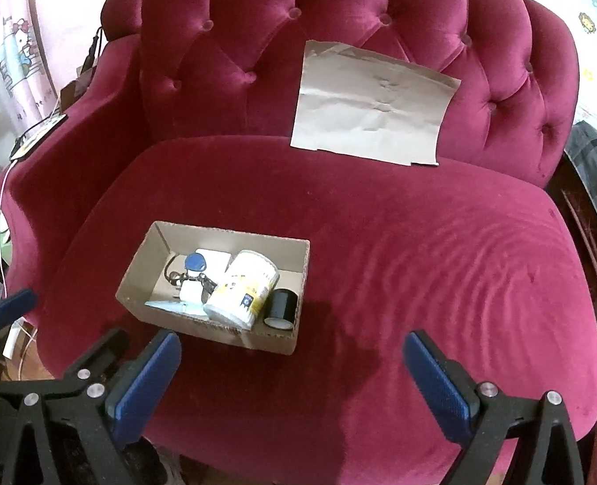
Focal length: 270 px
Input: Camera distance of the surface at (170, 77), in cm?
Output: approx. 51.4 cm
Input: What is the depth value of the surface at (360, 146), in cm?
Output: approx. 52.0 cm
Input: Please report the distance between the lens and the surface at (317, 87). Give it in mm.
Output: approx. 484 mm
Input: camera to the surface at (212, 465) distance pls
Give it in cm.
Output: approx. 21.5 cm
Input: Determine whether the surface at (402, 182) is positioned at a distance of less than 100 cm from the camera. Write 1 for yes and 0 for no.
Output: 1
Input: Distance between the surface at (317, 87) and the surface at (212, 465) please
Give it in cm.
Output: approx. 63.8 cm
